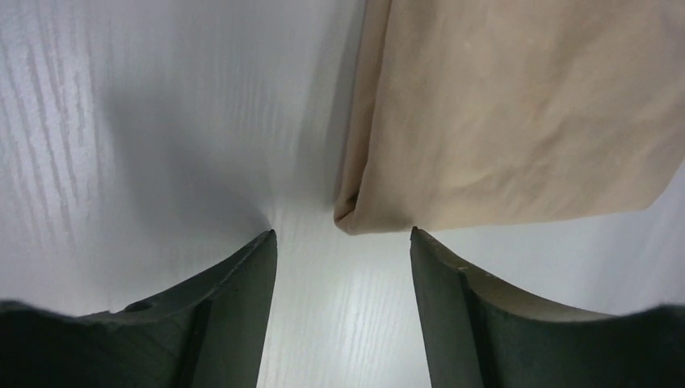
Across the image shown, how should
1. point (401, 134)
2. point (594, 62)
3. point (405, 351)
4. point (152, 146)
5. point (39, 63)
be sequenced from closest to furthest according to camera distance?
point (39, 63) < point (152, 146) < point (401, 134) < point (594, 62) < point (405, 351)

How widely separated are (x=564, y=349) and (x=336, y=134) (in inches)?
4.43

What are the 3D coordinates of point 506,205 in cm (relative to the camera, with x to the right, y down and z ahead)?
(8.7, 0.5, 19.1)

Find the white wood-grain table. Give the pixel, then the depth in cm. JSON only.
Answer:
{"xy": [121, 121], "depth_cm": 10.9}

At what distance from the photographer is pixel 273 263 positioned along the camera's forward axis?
0.450ft

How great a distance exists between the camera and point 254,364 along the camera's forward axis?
11.0 cm

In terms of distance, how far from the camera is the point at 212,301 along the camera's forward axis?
0.251 ft

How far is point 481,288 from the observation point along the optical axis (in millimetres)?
85

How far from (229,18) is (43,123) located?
0.06m

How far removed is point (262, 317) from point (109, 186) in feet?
0.22

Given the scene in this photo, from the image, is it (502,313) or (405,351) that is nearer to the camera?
(502,313)

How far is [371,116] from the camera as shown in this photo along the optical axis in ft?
0.45

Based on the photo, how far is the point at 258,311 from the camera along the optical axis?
0.11m

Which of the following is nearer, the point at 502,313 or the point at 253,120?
the point at 502,313

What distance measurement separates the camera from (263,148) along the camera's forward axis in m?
0.13

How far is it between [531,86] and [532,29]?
1.00 inches

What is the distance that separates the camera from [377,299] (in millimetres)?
197

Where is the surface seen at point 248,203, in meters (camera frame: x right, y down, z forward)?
(-0.040, 0.003, 0.139)
